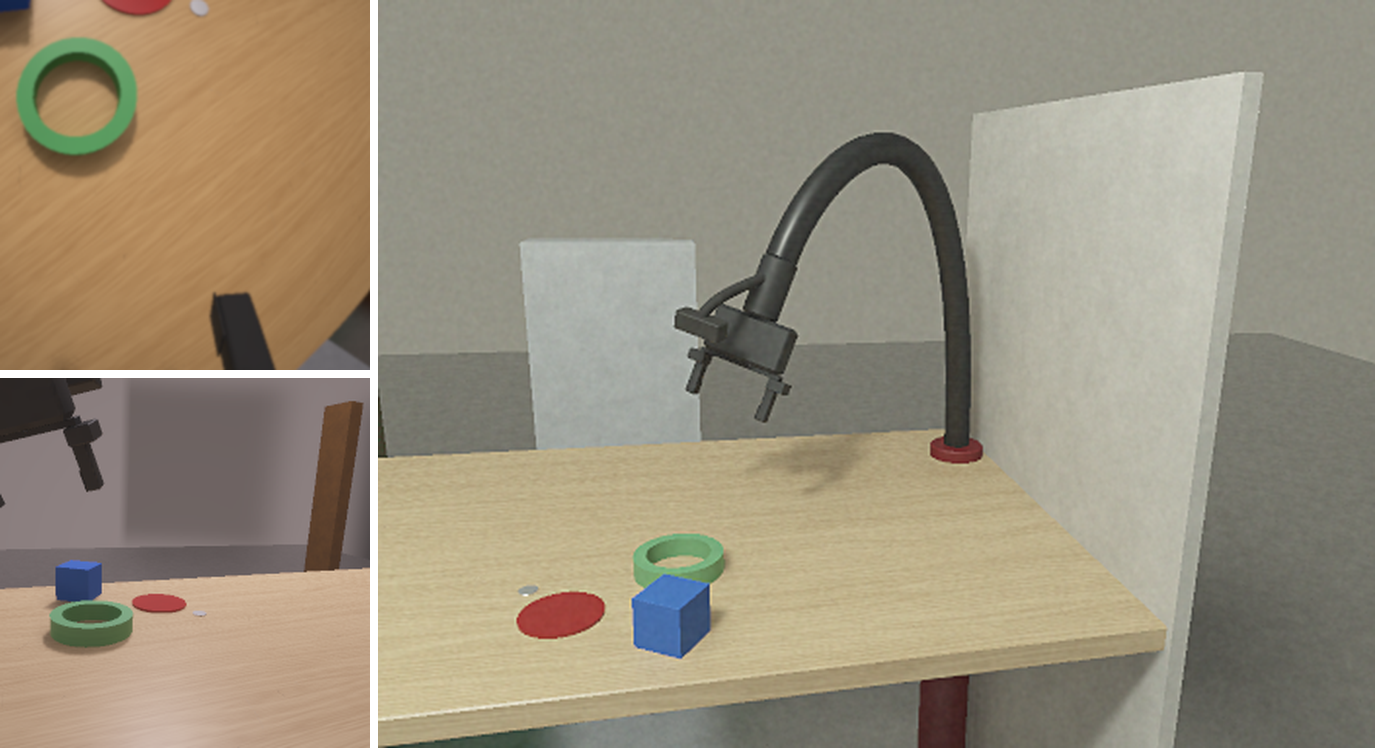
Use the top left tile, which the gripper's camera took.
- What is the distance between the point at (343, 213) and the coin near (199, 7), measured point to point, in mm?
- 321 millimeters.
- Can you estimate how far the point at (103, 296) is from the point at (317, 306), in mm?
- 298 millimeters.
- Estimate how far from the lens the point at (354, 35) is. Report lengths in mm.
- 377 millimeters.
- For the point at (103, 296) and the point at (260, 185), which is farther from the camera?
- The point at (260, 185).
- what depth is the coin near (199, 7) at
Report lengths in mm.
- 286 millimeters.
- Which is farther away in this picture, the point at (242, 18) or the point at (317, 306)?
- The point at (317, 306).
